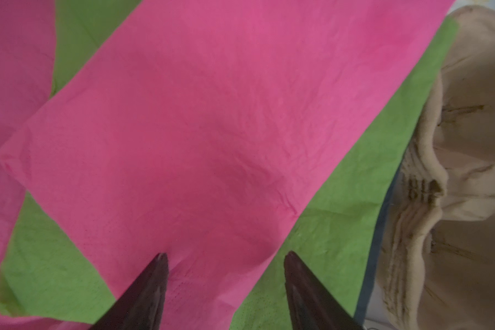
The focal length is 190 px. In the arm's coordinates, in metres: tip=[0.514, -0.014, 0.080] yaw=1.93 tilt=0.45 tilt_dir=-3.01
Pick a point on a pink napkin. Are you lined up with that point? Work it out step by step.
Pink napkin: at (198, 120)
Going straight down, the gripper lands at: (224, 258)
Gap right in the picture ≈ -0.014 m
Gap up in the picture ≈ 0.070 m
Picture right, in the arm's axes = (cos(yaw), sin(yaw)) = (cos(1.93), sin(1.93)) = (-0.352, 0.936)
Picture up, in the arm's axes = (-sin(yaw), cos(yaw)) = (-0.936, -0.352)
Move = gap right · picture right + gap up · picture up = -0.014 · (-0.352, 0.936) + 0.070 · (-0.936, -0.352) = (-0.061, -0.038) m
Target = tip + move = (0.514, -0.014) + (-0.061, -0.038) = (0.453, -0.052) m
Length of the move = √((-0.061)² + (-0.038)²) = 0.072 m
Lined up (within 0.02 m)? 0.072 ≥ 0.02, so no
